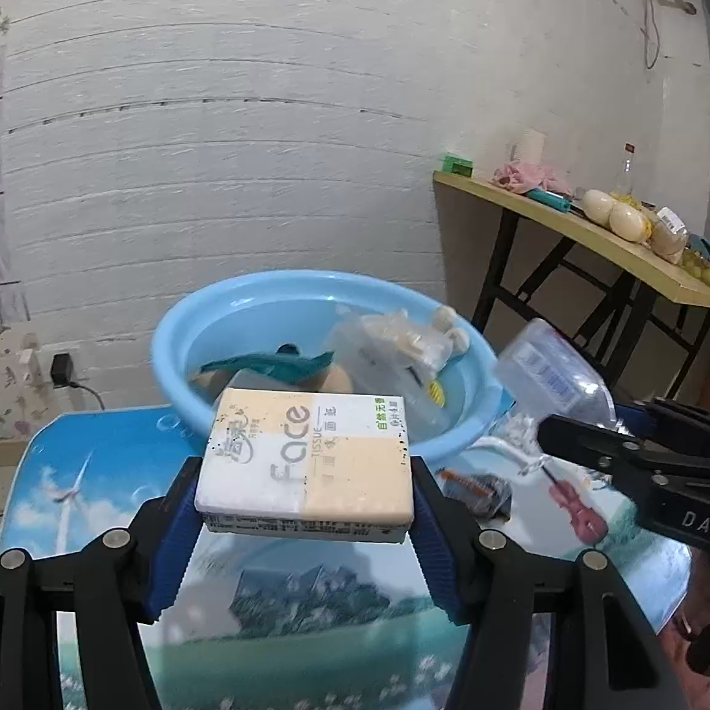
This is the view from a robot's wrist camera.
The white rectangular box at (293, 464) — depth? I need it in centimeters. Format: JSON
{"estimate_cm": 10.4}
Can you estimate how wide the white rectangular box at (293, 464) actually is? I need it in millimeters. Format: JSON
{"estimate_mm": 60}
